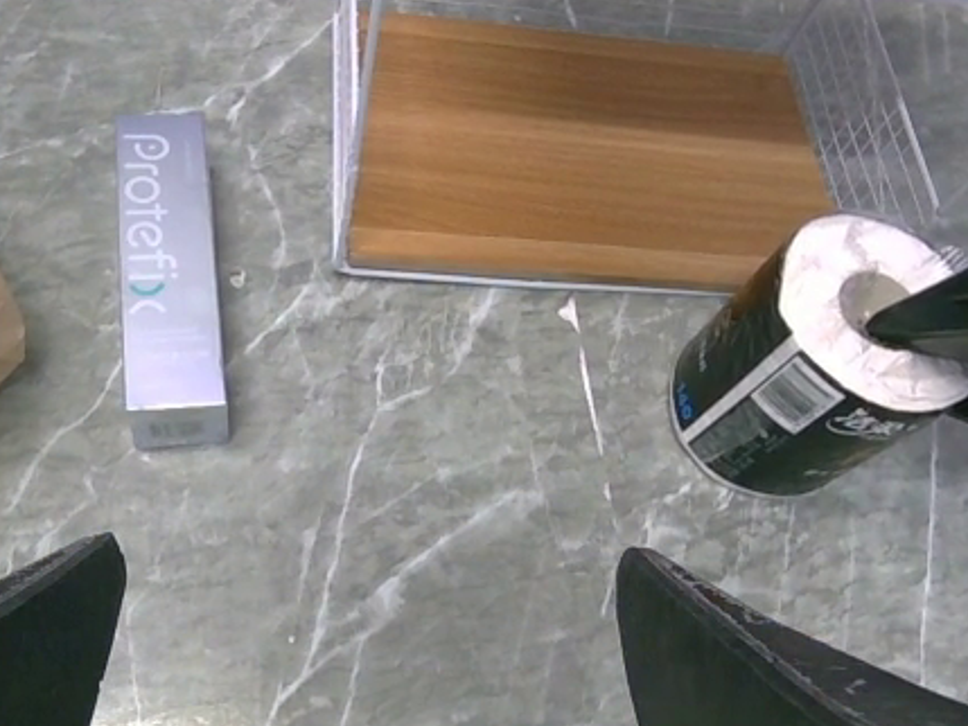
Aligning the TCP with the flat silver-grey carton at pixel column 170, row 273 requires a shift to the left.
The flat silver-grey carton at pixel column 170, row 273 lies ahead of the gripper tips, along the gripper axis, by 240 millimetres.
